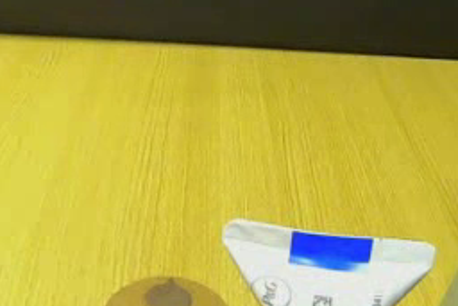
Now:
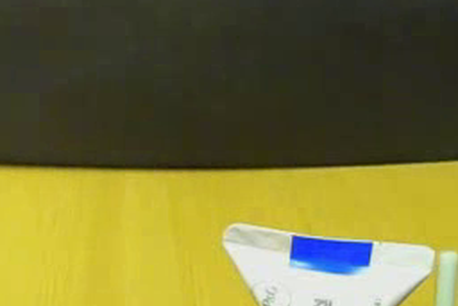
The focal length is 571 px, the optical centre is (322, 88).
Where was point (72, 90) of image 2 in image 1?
out of view
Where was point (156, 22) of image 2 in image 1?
out of view
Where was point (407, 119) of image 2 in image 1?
out of view
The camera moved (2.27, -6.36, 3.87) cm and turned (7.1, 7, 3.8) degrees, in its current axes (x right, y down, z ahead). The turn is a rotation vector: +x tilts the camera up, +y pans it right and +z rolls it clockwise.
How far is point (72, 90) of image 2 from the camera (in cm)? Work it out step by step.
Match in image 1: out of view, so can't triangulate
Estimated depth: about 57.2 cm
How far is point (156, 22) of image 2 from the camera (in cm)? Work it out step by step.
Match in image 1: out of view, so can't triangulate
Estimated depth: about 56.8 cm
